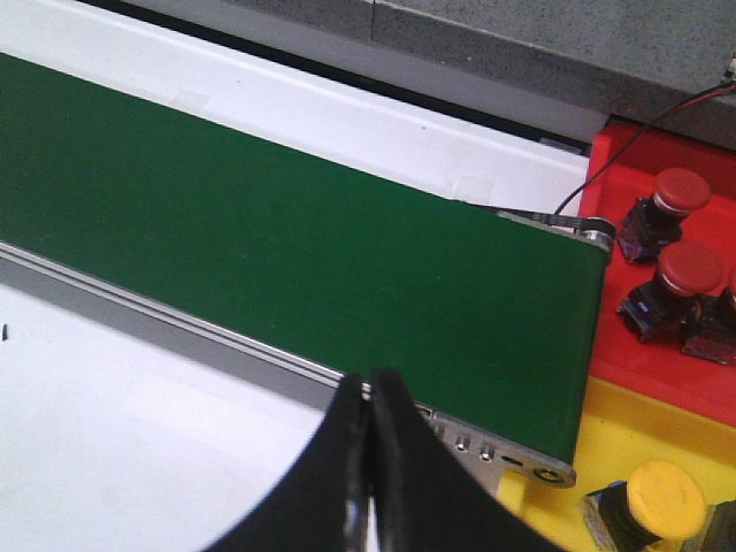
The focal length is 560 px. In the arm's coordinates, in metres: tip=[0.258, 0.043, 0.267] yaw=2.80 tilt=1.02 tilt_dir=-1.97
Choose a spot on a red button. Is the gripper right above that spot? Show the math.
Red button: pixel (688, 265)
Going straight down, the gripper lands: below the image
Gap right in the image ≈ 0.213 m
Gap up in the image ≈ 0.171 m
Image right, in the arm's axes = (cos(yaw), sin(yaw)) = (cos(2.80), sin(2.80)) = (-0.942, 0.335)
Image up, in the arm's axes = (-sin(yaw), cos(yaw)) = (-0.335, -0.942)
Move = gap right · image right + gap up · image up = 0.213 · (-0.942, 0.335) + 0.171 · (-0.335, -0.942) = (-0.258, -0.090) m
Target = tip + move = (0.258, 0.043) + (-0.258, -0.090) = (0.000, -0.047) m
Distance to move = √((-0.258)² + (-0.090)²) = 0.273 m
Lined up (within 0.02 m)? 0.273 ≥ 0.02, so no
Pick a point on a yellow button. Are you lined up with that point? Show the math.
Yellow button: pixel (665, 497)
Going straight down, the gripper lands: below the image
Gap right in the image ≈ 0.155 m
Gap up in the image ≈ 0.033 m
Image right, in the arm's axes = (cos(yaw), sin(yaw)) = (cos(2.80), sin(2.80)) = (-0.942, 0.335)
Image up, in the arm's axes = (-sin(yaw), cos(yaw)) = (-0.335, -0.942)
Move = gap right · image right + gap up · image up = 0.155 · (-0.942, 0.335) + 0.033 · (-0.335, -0.942) = (-0.157, 0.021) m
Target = tip + move = (0.258, 0.043) + (-0.157, 0.021) = (0.101, 0.064) m
Distance to move = √((-0.157)² + 0.021²) = 0.158 m
Lined up (within 0.02 m)? 0.158 ≥ 0.02, so no
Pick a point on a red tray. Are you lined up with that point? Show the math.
Red tray: pixel (694, 384)
Going straight down, the gripper lands: below the image
Gap right in the image ≈ 0.241 m
Gap up in the image ≈ 0.127 m
Image right, in the arm's axes = (cos(yaw), sin(yaw)) = (cos(2.80), sin(2.80)) = (-0.942, 0.335)
Image up, in the arm's axes = (-sin(yaw), cos(yaw)) = (-0.335, -0.942)
Move = gap right · image right + gap up · image up = 0.241 · (-0.942, 0.335) + 0.127 · (-0.335, -0.942) = (-0.270, -0.039) m
Target = tip + move = (0.258, 0.043) + (-0.270, -0.039) = (-0.012, 0.004) m
Distance to move = √((-0.270)² + (-0.039)²) = 0.273 m
Lined up (within 0.02 m)? 0.273 ≥ 0.02, so no
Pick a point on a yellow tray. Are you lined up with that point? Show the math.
Yellow tray: pixel (629, 428)
Going straight down, the gripper lands: below the image
Gap right in the image ≈ 0.186 m
Gap up in the image ≈ 0.095 m
Image right, in the arm's axes = (cos(yaw), sin(yaw)) = (cos(2.80), sin(2.80)) = (-0.942, 0.335)
Image up, in the arm's axes = (-sin(yaw), cos(yaw)) = (-0.335, -0.942)
Move = gap right · image right + gap up · image up = 0.186 · (-0.942, 0.335) + 0.095 · (-0.335, -0.942) = (-0.207, -0.027) m
Target = tip + move = (0.258, 0.043) + (-0.207, -0.027) = (0.051, 0.016) m
Distance to move = √((-0.207)² + (-0.027)²) = 0.209 m
Lined up (within 0.02 m)? 0.209 ≥ 0.02, so no
